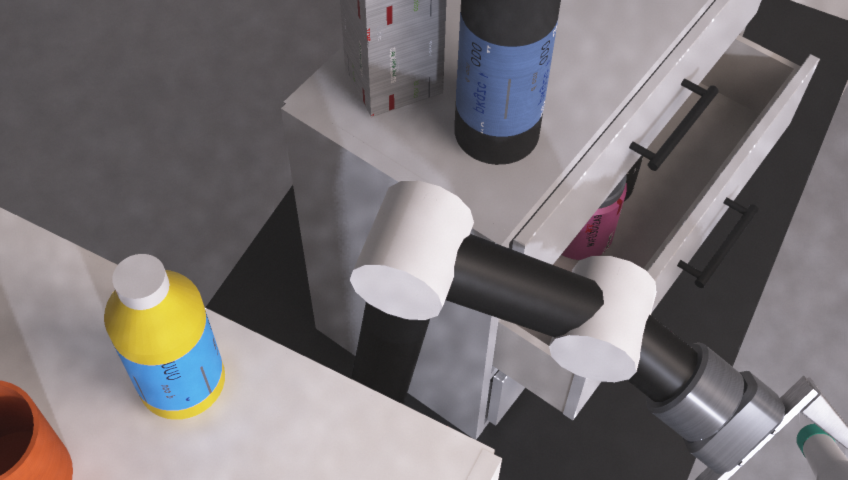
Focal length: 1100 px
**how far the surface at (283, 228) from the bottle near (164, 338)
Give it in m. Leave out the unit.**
0.78

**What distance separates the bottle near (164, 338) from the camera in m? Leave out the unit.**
0.65

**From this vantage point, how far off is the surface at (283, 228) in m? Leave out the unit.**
1.42

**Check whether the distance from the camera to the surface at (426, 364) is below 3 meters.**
Yes

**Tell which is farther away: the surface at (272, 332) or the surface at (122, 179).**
surface at (122, 179)

